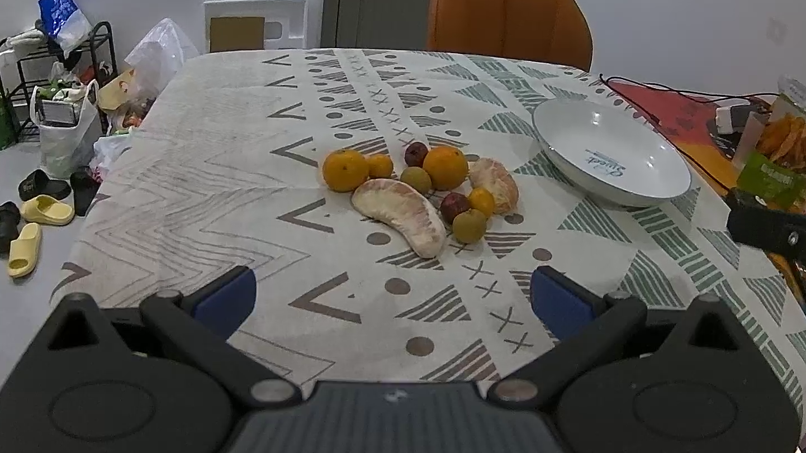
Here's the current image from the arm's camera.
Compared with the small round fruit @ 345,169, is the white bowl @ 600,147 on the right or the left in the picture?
right
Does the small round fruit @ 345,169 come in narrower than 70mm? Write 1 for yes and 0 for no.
1
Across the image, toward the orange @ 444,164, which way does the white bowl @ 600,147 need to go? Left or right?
left
